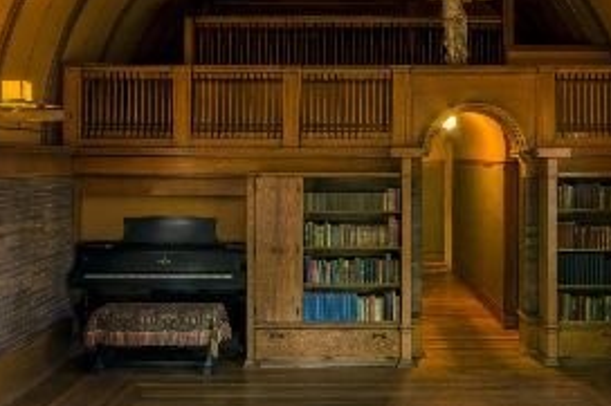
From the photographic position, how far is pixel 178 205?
1036cm

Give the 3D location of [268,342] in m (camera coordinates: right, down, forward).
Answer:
(-0.37, 1.41, 9.59)

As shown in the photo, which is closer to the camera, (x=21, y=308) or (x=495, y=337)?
(x=21, y=308)

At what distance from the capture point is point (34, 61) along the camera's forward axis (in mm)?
8751

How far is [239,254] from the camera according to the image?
31.4 ft

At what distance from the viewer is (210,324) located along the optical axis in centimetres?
928

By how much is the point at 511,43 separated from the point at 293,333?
12.9 feet

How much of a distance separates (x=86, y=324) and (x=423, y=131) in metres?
3.88

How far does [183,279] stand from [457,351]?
305 cm

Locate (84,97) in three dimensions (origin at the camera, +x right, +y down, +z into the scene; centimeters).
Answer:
(-226, -109, 959)

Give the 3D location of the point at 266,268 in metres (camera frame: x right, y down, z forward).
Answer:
(-0.39, 0.65, 9.54)

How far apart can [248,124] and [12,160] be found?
239 centimetres

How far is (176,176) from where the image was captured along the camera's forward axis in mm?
9779

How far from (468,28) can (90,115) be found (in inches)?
171

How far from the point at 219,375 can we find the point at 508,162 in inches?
167

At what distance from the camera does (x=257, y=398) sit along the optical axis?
8.39m

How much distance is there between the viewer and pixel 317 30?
428 inches

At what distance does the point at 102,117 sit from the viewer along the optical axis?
963cm

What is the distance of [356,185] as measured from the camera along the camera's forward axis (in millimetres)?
9975
